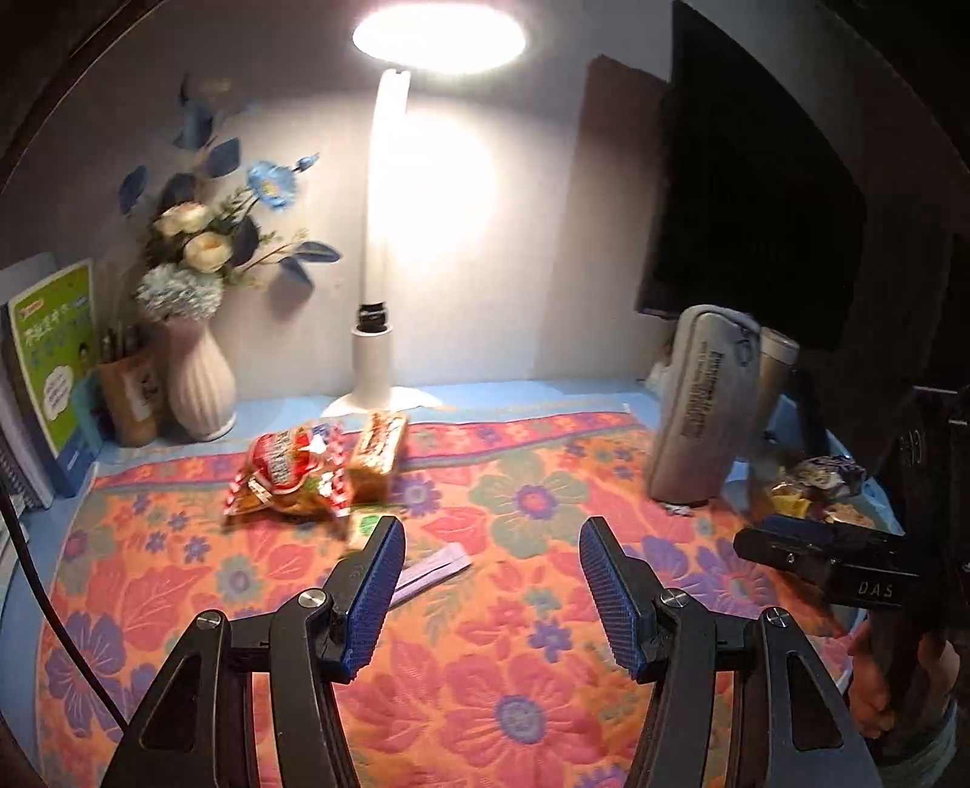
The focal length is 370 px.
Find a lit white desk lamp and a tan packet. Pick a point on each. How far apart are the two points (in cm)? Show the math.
Lit white desk lamp: pixel (379, 302), depth ≈ 39.0 cm
Tan packet: pixel (379, 454), depth ≈ 30.4 cm
Gap in the image plane ≈ 16.5 cm
Depth gap = 39.0 - 30.4 = 8.6 cm
Total distance = sqrt(gap in the image plane^2 + depth gap^2) = sqrt(16.5^2 + 8.6^2) = 18.6 cm
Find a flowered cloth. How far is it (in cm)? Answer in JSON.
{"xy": [485, 696], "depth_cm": 19.5}
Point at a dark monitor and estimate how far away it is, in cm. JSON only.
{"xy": [752, 199], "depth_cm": 39.8}
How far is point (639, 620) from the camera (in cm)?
7.0
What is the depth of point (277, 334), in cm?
42.3
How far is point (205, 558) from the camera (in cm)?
23.4
